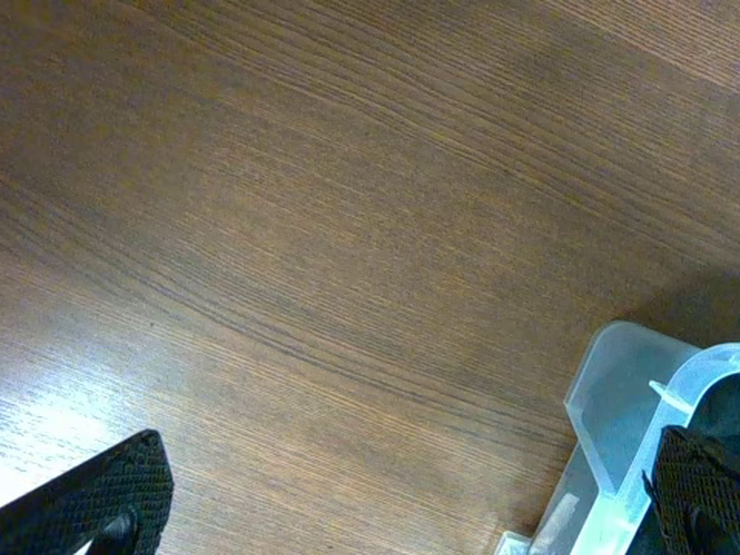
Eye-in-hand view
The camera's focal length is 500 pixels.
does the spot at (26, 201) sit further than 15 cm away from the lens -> yes
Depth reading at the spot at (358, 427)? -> roughly 34.9 cm
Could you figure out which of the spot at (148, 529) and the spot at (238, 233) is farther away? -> the spot at (238, 233)
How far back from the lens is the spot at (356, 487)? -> roughly 35.6 cm
